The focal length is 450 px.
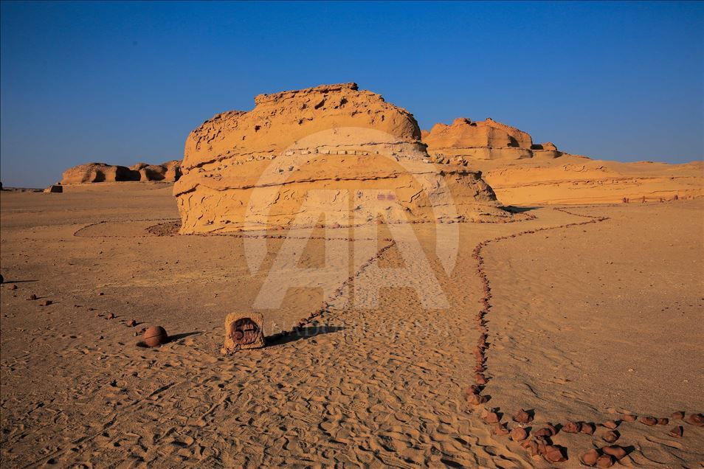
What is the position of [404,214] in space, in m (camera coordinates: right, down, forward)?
(1.65, -0.64, 14.28)

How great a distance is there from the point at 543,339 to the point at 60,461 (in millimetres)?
4766

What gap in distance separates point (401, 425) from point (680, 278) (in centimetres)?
697

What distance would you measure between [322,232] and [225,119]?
745cm

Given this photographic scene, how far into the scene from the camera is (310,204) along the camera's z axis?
14.5 meters

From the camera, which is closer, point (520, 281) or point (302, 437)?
point (302, 437)

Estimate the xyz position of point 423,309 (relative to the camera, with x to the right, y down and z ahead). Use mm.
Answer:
(1049, 1104, 6629)

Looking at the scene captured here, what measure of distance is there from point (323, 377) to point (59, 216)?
27.6 m

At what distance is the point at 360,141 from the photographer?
49.2ft

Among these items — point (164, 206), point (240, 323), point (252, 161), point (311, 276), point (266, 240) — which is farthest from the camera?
point (164, 206)

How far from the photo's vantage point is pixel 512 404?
363 centimetres

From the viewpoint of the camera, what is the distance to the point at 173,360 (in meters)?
4.99

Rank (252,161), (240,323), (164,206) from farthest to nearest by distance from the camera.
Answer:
(164,206) > (252,161) > (240,323)

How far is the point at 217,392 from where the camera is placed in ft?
13.6

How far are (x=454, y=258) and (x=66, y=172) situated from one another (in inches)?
2109

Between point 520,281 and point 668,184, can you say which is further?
point 668,184

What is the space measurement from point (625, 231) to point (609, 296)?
23.1 ft

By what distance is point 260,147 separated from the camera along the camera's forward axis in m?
16.1

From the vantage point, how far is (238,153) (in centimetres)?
1641

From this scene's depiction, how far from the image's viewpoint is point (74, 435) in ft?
12.0

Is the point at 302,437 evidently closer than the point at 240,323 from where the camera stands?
Yes

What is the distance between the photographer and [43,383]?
4.74 metres

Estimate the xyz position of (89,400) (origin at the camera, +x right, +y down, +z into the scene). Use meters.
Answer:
(-2.47, 1.57, 4.24)
